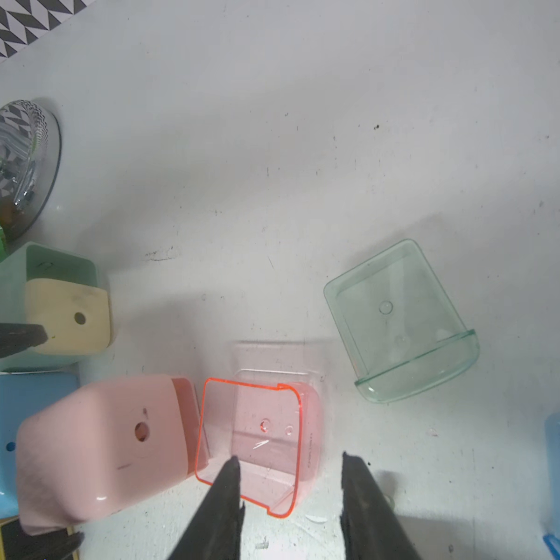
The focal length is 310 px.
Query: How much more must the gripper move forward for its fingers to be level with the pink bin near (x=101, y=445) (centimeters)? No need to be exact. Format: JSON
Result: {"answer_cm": 3}
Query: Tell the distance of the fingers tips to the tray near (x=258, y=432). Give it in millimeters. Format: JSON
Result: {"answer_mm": 92}
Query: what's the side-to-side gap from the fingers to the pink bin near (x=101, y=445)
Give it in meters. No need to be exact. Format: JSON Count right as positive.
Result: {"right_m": -0.08}
